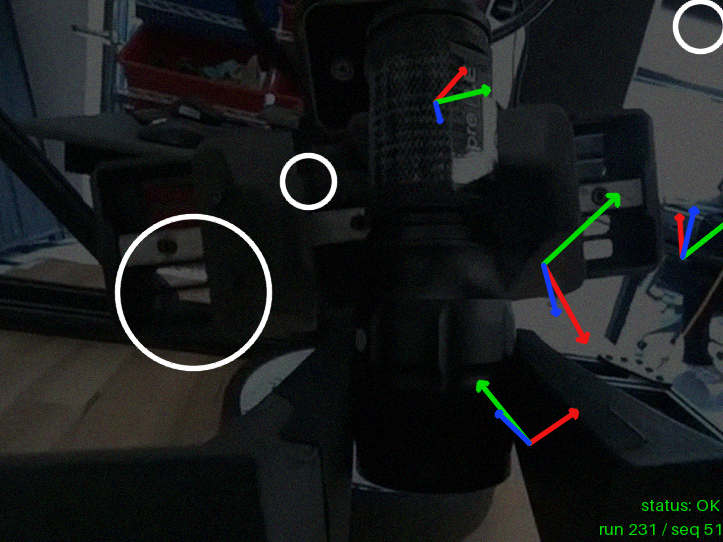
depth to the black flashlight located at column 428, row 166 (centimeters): 10
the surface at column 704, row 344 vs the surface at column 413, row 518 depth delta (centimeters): 211
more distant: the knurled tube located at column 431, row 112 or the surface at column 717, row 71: surface at column 717, row 71
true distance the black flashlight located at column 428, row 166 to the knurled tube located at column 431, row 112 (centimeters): 1
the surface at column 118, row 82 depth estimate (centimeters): 210
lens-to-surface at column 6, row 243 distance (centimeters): 221
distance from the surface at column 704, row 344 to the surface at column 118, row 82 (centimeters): 301
